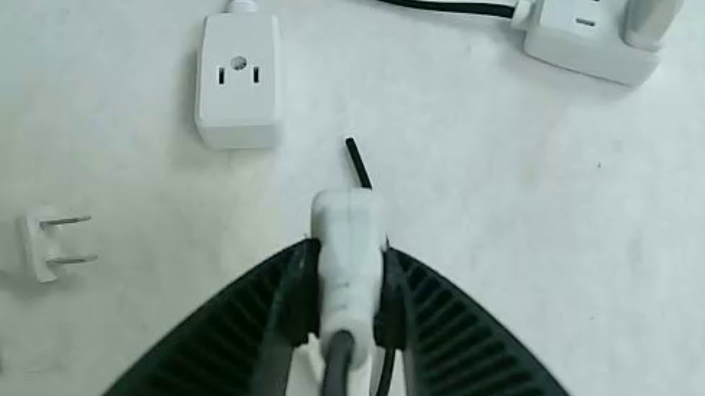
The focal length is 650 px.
which is nearer, the unoccupied white outlet at 237,81 or the white plug at 343,219
the white plug
Determine the physical width of the unoccupied white outlet at 237,81.
3 cm
